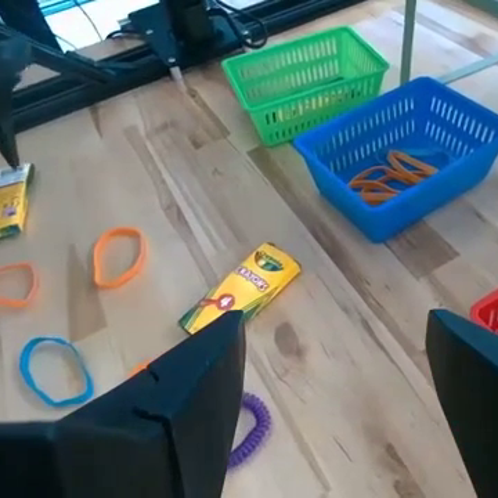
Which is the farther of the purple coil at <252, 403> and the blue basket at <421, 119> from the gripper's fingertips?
blue basket
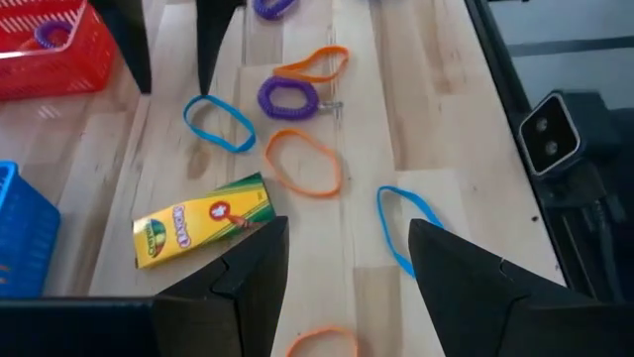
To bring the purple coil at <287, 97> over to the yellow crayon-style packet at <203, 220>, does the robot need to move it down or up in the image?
down
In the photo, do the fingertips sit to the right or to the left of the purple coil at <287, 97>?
right
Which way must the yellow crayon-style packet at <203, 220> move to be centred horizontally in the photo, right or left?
right
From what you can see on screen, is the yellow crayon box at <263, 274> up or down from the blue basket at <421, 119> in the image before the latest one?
down
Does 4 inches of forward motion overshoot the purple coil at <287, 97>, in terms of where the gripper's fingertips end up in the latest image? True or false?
False
